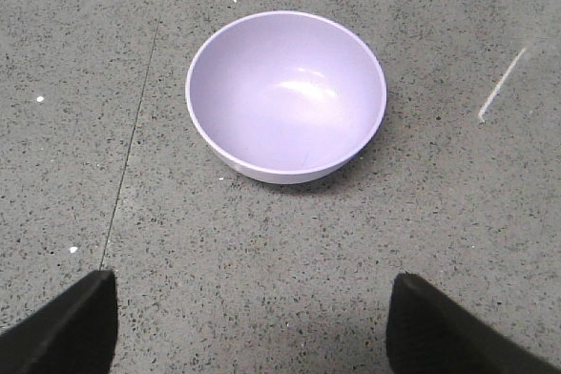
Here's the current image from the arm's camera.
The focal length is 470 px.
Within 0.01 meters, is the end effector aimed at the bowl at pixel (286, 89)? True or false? False.
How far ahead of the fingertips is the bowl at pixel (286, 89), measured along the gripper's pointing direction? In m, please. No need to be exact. 0.27 meters.
